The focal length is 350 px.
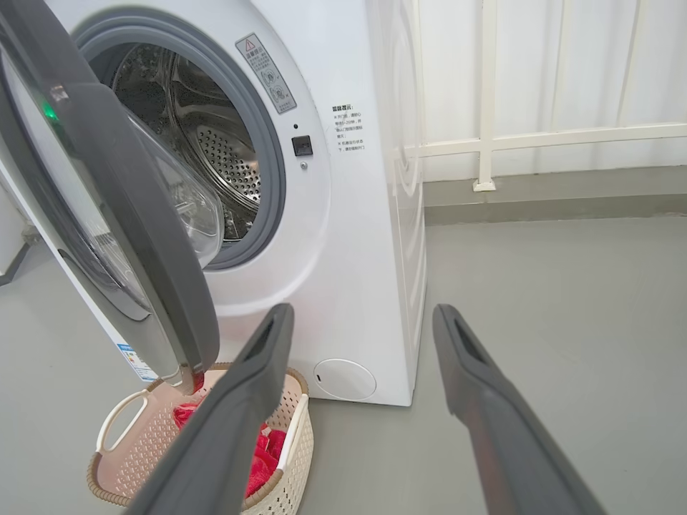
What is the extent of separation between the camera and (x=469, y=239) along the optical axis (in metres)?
1.03

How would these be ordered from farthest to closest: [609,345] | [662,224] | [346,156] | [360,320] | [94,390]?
[662,224]
[94,390]
[609,345]
[360,320]
[346,156]

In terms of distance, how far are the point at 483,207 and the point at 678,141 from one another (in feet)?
2.18

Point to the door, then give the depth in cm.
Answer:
[129,235], 20.3 cm

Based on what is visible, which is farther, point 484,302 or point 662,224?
point 662,224

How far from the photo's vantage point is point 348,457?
529mm

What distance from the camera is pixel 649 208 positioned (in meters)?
1.01

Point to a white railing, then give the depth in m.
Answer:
(489, 136), 1.041 m

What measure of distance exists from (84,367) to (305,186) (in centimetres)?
81.3

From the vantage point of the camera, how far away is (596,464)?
44.9 cm

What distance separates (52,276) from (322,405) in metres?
1.38

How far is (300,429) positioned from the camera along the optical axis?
1.474ft

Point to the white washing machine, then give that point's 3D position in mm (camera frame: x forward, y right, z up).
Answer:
[352,249], at (428, 10, 10)

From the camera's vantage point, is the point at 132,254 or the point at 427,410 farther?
the point at 427,410

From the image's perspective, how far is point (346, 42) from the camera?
0.31 m

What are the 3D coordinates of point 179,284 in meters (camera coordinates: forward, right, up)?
(0.228, -0.106, -0.017)

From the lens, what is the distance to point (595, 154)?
1.13 meters

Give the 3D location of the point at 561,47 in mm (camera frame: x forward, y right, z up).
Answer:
(939, 607, 587)

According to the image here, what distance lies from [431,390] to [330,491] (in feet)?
0.74

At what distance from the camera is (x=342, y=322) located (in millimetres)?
495

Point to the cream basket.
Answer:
(117, 421)
